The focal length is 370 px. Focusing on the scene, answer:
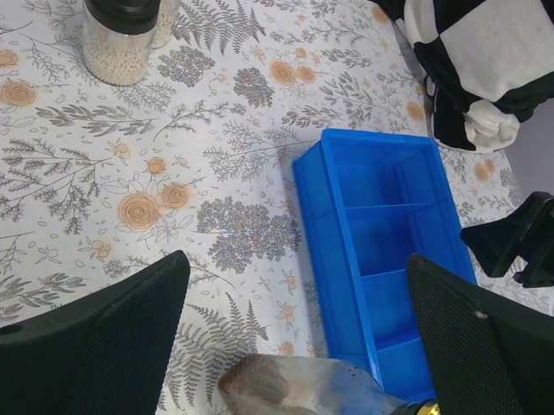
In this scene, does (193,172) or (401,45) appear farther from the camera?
(401,45)

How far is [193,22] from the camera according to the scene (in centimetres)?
49.8

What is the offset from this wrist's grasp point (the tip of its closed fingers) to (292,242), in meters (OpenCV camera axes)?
(0.011, 0.023, 0.313)

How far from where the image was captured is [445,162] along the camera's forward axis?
644mm

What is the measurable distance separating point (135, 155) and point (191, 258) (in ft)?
0.415

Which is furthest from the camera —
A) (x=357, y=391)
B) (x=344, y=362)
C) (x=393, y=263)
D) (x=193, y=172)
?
(x=393, y=263)

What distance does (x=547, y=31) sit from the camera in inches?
19.92

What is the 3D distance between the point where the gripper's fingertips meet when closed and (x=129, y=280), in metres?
0.064

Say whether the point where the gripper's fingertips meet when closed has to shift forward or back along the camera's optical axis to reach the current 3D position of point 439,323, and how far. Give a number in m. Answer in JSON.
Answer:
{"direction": "back", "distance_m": 0.040}

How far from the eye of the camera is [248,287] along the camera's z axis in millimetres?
421

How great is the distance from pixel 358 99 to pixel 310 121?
0.377 ft

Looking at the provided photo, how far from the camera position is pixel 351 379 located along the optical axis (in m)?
0.230

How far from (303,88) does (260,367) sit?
1.277 feet

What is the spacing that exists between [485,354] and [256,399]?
0.826 ft

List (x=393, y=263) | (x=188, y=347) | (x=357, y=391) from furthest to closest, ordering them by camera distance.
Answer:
(x=393, y=263) > (x=188, y=347) > (x=357, y=391)

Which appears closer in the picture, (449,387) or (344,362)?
(449,387)

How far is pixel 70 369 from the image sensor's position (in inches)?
2.98

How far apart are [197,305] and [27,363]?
33.9cm

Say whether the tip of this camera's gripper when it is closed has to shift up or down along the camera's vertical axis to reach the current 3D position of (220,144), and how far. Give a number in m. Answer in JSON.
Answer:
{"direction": "up", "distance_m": 0.097}

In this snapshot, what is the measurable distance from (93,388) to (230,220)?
35.3 cm

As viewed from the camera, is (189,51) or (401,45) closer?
(189,51)

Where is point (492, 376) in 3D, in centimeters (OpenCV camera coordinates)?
(4.8, 3.8, 7.8)

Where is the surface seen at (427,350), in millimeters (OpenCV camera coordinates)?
(50, 48, 120)

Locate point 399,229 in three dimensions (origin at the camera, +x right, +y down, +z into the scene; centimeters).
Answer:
(18.2, 3.3, 54.0)

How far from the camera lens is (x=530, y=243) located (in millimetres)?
353

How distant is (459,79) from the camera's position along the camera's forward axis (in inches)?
24.45

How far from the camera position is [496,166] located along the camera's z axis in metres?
0.715
